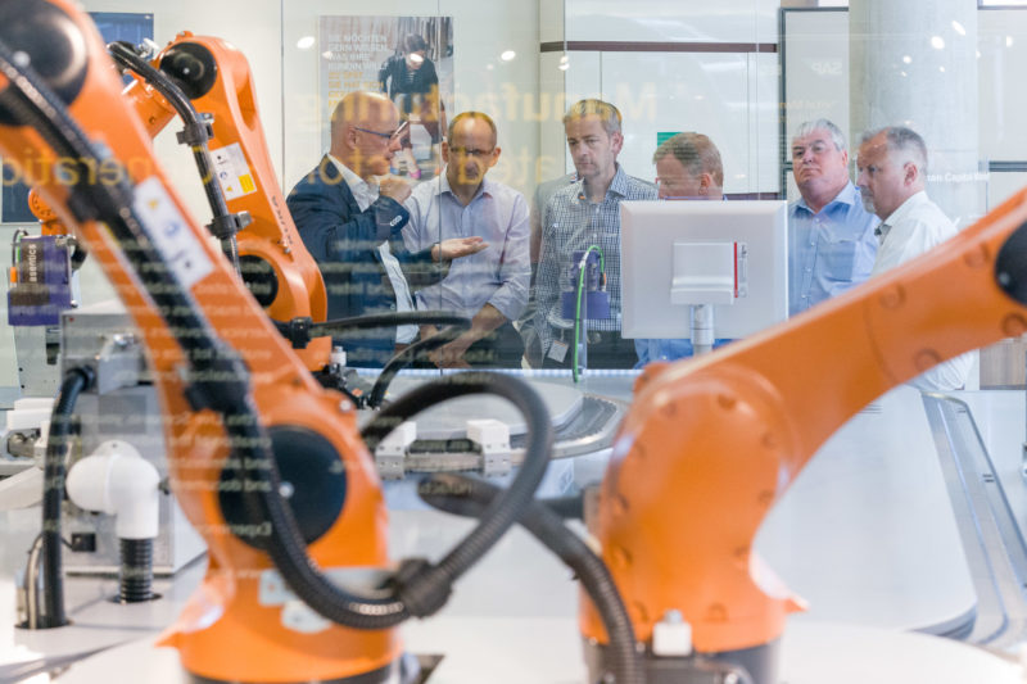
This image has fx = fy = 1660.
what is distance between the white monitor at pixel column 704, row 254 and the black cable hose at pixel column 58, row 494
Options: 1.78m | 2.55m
1.78m
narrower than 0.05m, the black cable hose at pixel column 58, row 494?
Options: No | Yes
Yes
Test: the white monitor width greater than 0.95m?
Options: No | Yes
No
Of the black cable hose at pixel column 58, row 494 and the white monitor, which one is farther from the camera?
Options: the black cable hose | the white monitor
the white monitor
